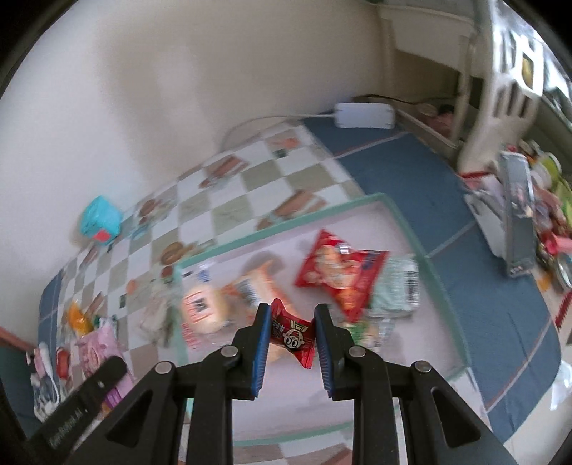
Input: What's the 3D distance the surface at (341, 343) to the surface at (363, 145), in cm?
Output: Somewhere around 37.0 cm.
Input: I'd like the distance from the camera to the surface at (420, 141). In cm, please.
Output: The surface at (420, 141) sits about 33.3 cm away.
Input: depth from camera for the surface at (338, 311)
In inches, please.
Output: I'd say 8.6 in.
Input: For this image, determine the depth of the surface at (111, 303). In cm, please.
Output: It's 30.3 cm away.
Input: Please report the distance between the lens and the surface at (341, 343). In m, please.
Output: It's 0.083 m away.
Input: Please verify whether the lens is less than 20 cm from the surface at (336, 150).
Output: No
